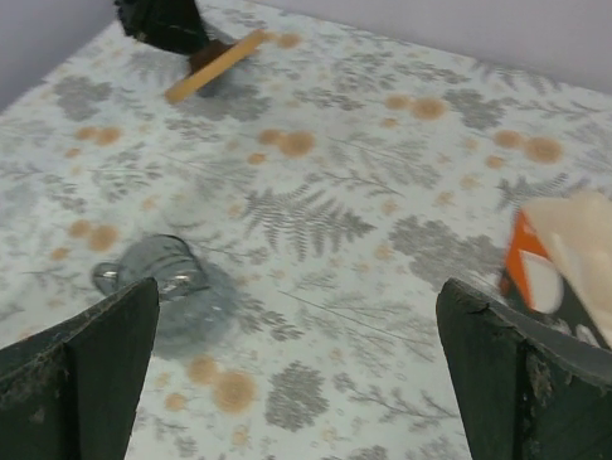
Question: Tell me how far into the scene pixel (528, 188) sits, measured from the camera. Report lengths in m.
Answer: Around 0.536 m.

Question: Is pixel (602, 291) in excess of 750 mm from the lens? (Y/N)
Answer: N.

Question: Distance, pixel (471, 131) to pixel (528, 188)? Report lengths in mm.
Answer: Around 103 mm.

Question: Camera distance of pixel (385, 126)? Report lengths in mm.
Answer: Around 621 mm.

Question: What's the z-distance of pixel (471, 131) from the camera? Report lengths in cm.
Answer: Around 59.4 cm.

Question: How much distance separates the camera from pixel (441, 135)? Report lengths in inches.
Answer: Around 23.5 in.

